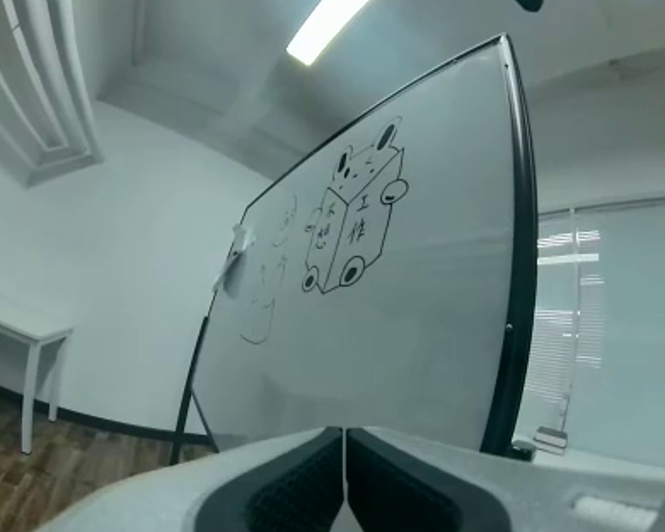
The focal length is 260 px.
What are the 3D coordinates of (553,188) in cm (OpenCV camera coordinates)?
(166.4, -65.2, 159.0)

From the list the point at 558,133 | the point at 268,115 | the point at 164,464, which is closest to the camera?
the point at 164,464

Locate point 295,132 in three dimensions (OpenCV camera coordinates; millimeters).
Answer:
(-408, -1494, 2757)

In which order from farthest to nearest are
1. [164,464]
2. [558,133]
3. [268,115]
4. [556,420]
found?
[268,115] → [558,133] → [164,464] → [556,420]

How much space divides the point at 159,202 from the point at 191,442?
2.040 metres

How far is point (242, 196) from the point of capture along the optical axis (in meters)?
2.277

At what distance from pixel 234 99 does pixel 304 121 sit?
2.604 feet

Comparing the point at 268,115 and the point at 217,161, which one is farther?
the point at 268,115

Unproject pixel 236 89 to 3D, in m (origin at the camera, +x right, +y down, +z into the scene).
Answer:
(-1.001, -1.869, 2.416)

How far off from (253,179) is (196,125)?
2.535ft

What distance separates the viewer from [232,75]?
231.2cm

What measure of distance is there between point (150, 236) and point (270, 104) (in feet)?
6.060

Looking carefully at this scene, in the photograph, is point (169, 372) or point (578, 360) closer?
point (578, 360)

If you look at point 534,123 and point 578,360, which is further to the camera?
point 534,123

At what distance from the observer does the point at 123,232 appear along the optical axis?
1716mm

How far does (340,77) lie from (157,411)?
3.367 metres

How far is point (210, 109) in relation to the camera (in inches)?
89.48

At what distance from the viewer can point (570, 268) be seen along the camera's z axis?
133.1cm

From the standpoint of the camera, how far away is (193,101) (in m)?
2.188

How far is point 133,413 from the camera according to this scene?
156.2cm

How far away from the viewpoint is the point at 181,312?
1885mm

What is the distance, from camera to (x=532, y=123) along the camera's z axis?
188.8cm

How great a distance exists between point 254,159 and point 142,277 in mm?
1502
